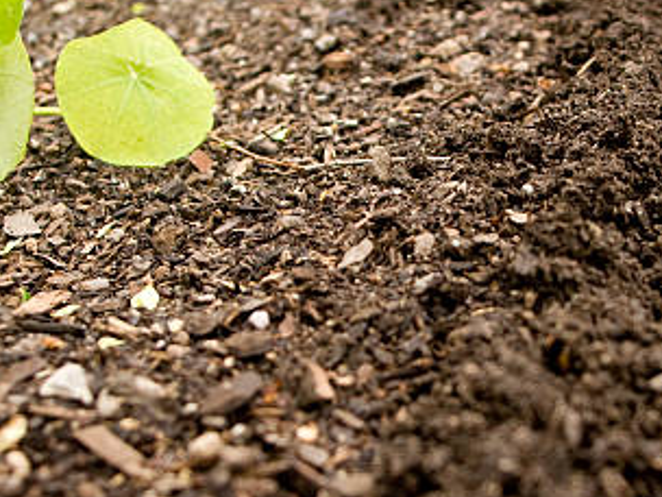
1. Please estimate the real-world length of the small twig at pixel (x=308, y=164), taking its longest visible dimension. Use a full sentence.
In real life, the small twig at pixel (x=308, y=164) is about 0.09 m long.
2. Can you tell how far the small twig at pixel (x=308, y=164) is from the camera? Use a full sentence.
From the lens, the small twig at pixel (x=308, y=164) is about 0.52 m away.
